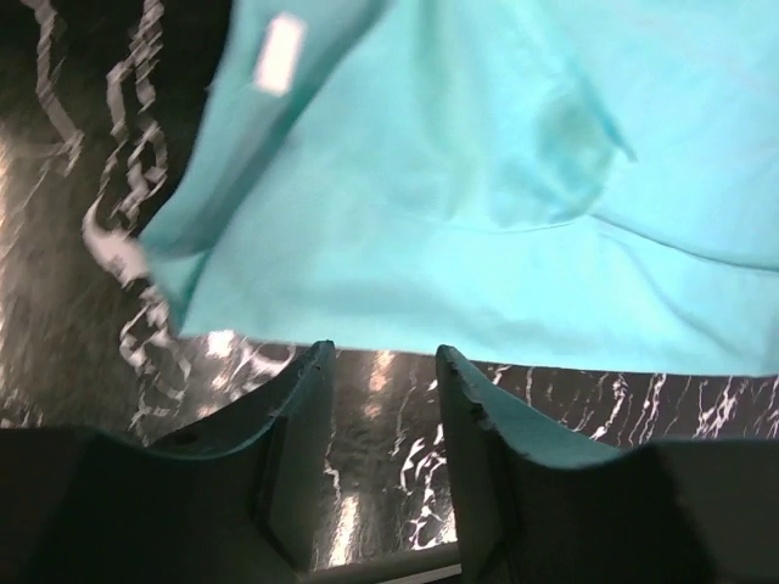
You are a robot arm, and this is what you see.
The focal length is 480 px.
Is the cloth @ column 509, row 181 less than 30cm from the gripper's fingertips? Yes.
